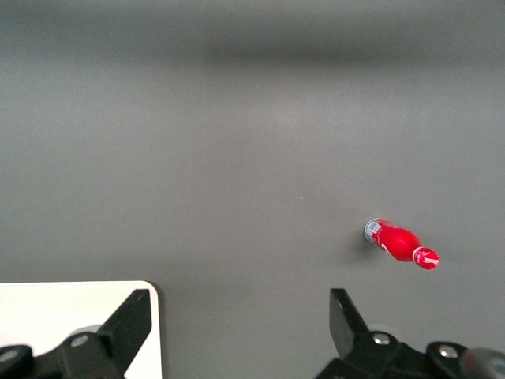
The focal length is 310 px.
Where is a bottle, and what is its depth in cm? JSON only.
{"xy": [395, 240], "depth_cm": 48.2}
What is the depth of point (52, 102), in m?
0.568
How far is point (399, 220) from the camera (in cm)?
60.4
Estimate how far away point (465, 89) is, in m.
0.587
